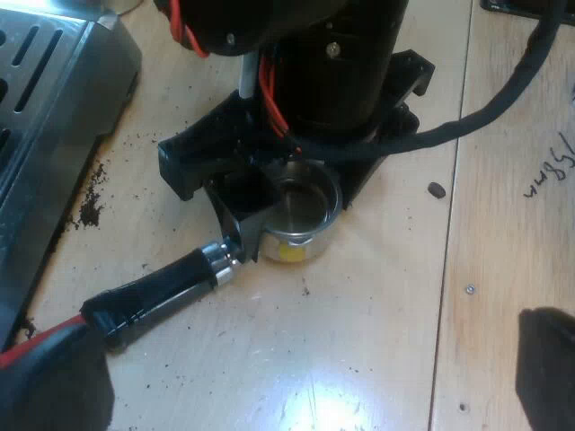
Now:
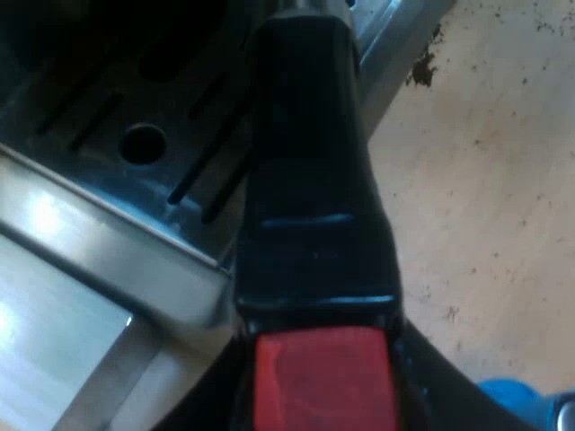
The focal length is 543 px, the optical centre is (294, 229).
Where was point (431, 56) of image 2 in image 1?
[96, 195]
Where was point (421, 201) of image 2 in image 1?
hidden
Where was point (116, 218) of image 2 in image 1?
out of view
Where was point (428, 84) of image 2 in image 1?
[95, 224]
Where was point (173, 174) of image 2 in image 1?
out of view
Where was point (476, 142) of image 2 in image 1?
[143, 265]
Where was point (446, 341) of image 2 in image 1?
out of view
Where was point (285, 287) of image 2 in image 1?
moved
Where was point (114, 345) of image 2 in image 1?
out of view
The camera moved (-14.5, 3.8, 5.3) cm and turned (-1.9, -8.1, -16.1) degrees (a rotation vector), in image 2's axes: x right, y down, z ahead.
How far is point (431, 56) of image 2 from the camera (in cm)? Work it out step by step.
In image 1: (96, 195)
Lens distortion: small
Corrected for the turn = (96, 195) rotated by (1.9, 8.1, 16.1) degrees = (196, 137)
Disparity in x = 196 - 431 = -235 px
Pixels from centre = 196 - 294 = -98 px
Depth = (focal length · move right - pixels from centre · move ahead) / disparity = (543 · (-14.5) - (-98) · 5.3) / (-235) = (-7873.5 - (-519.4)) / (-235) = -7354.1 / (-235) = 31.3 cm
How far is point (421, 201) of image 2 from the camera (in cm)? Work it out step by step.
In image 1: hidden, so can't triangulate
Estimated depth ≈ 28.0 cm
